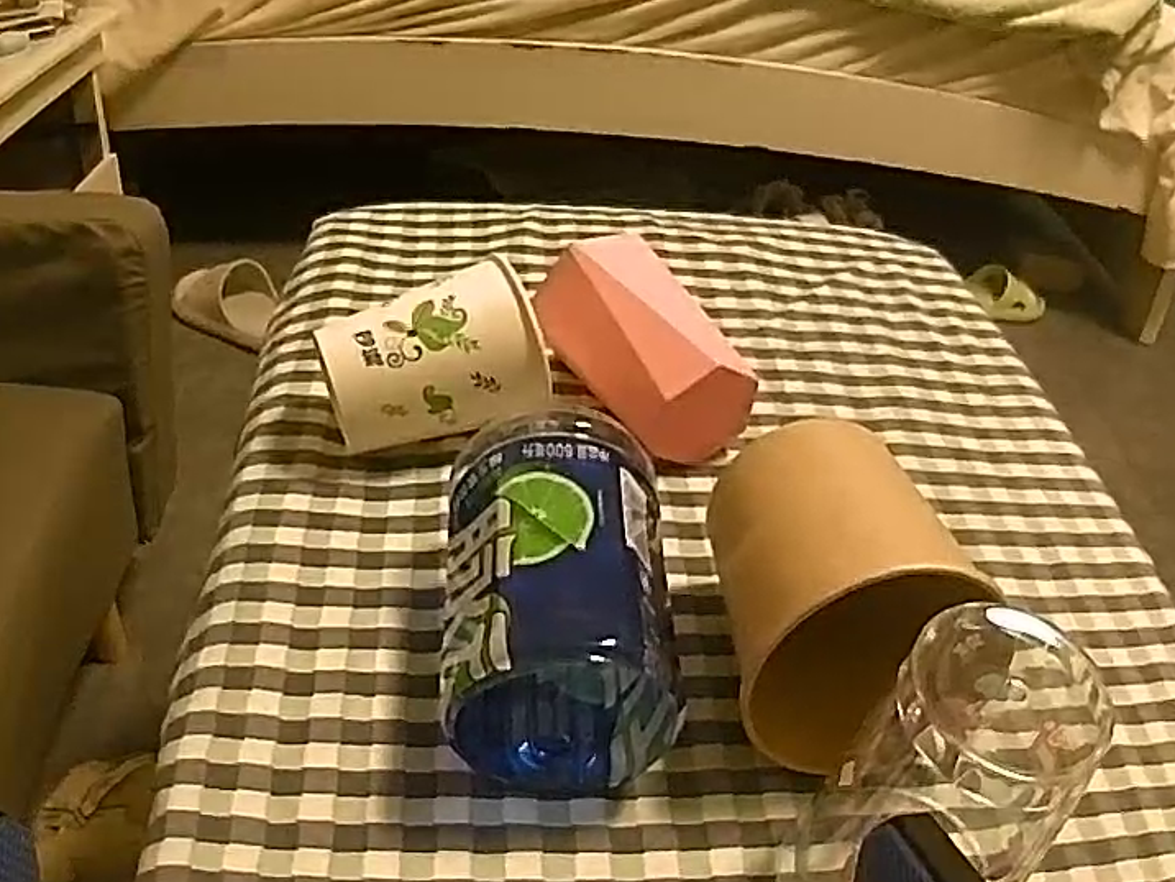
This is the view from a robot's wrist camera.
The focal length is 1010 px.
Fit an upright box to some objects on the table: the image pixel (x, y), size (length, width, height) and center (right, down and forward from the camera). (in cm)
blue plastic bottle: [560, 672]; [9.4, 6.3, 6.5]; [-1.1, 5.0, 29.7] cm

